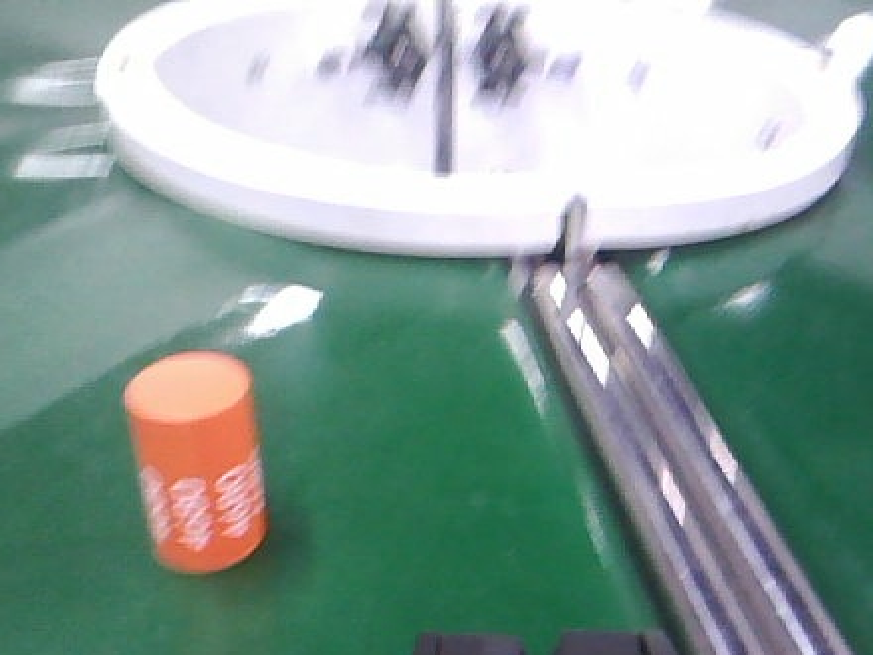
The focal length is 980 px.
How big is the orange capacitor located at (189, 405) along its longest side? -> 0.090 m
